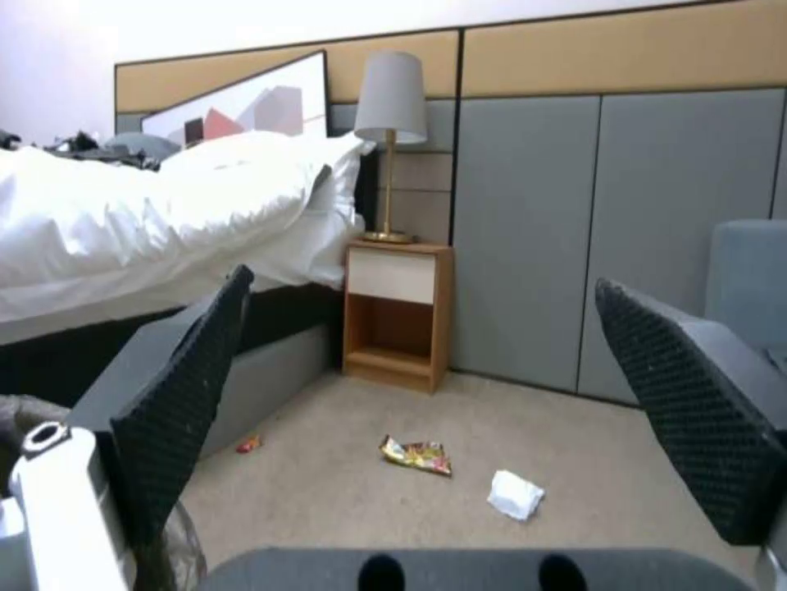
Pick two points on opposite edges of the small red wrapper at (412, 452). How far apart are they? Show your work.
Actual span ≈ 19.2 cm
Edge pixels: (380, 444), (449, 461)
Span in pixels = √((449 - 380)² + (461 - 444)²) = 71 px
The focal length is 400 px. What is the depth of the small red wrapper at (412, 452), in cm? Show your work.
Depth = focal length · actual span / span in pixels = 400 · 19.2 / 71 = 108.2 cm
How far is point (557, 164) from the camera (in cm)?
159.5
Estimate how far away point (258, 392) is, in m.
1.24
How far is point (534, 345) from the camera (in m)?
1.69
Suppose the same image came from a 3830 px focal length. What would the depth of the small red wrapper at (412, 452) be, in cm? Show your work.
Depth = focal length · actual span / span in pixels = 3830 · 19.2 / 71 = 1035.7 cm
